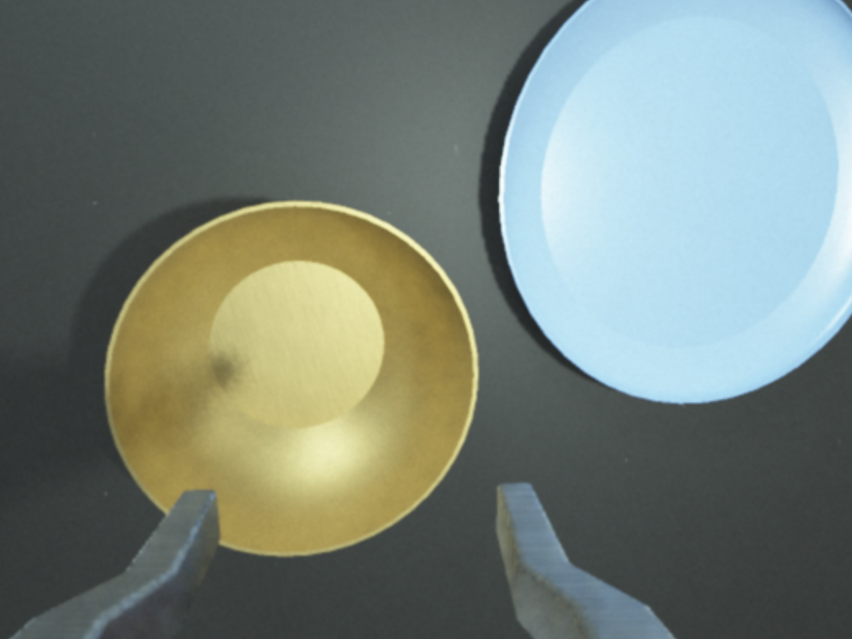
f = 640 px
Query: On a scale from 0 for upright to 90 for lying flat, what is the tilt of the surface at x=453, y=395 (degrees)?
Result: 10°
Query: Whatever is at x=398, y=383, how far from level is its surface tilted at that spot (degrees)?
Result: 44°
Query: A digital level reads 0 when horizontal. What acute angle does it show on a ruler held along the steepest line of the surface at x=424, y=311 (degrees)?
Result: 58°
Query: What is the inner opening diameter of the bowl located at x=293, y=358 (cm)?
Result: 13.8 centimeters
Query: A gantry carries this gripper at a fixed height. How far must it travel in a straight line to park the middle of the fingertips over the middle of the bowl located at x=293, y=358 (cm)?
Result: 1.3 centimeters
